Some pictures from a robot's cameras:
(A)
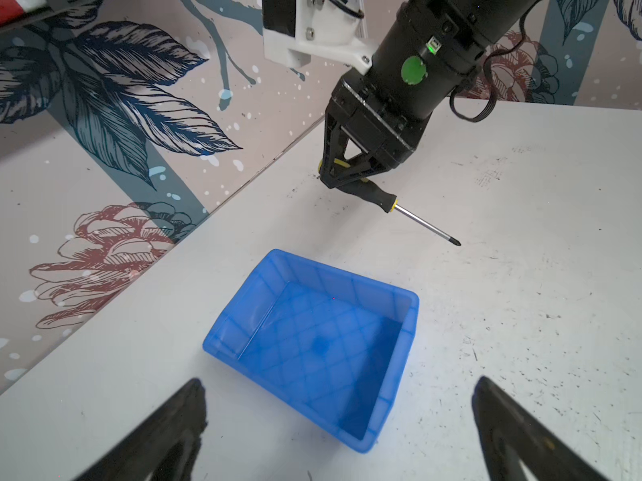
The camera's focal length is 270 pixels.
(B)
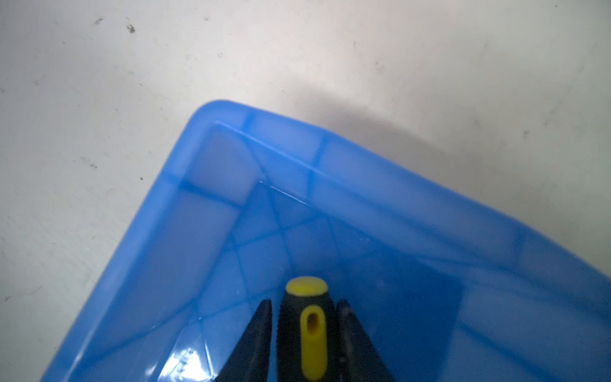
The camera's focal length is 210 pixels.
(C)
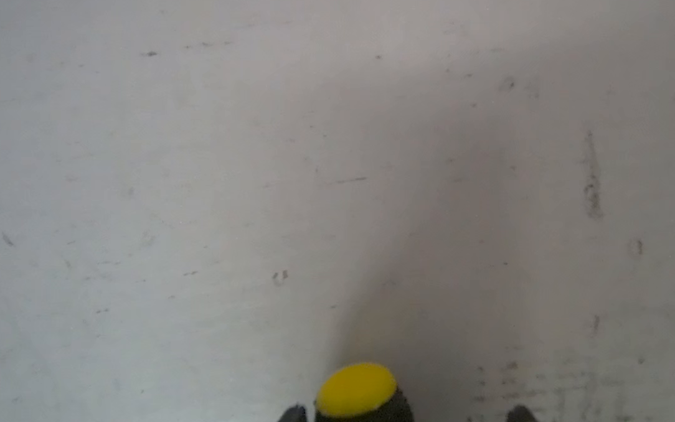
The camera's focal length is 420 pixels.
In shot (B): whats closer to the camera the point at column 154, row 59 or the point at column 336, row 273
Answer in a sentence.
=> Out of the point at column 154, row 59 and the point at column 336, row 273, closest to the camera is the point at column 336, row 273.
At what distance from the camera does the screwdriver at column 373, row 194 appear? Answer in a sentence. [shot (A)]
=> The range from the camera to the screwdriver at column 373, row 194 is 25.9 cm.
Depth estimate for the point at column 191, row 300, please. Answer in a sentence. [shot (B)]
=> The depth of the point at column 191, row 300 is 10.1 cm.
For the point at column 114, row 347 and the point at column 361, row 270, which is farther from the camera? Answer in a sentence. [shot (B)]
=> Between the point at column 114, row 347 and the point at column 361, row 270, the greater distance from the camera belongs to the point at column 361, row 270.
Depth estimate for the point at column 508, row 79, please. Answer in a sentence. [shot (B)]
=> Looking through the camera, the point at column 508, row 79 is about 13.1 cm away.
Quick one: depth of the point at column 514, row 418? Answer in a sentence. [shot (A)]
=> The point at column 514, row 418 has a depth from the camera of 7.1 cm.
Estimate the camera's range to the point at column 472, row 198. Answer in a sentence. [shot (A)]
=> In camera coordinates, the point at column 472, row 198 has a depth of 39.6 cm.
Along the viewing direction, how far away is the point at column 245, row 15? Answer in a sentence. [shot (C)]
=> Relative to the camera, the point at column 245, row 15 sits at a depth of 11.0 cm.
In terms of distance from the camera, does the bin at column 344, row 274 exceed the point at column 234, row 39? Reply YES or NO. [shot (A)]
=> NO
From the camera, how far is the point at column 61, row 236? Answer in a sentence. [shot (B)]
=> The camera depth at the point at column 61, row 236 is 11.8 cm.
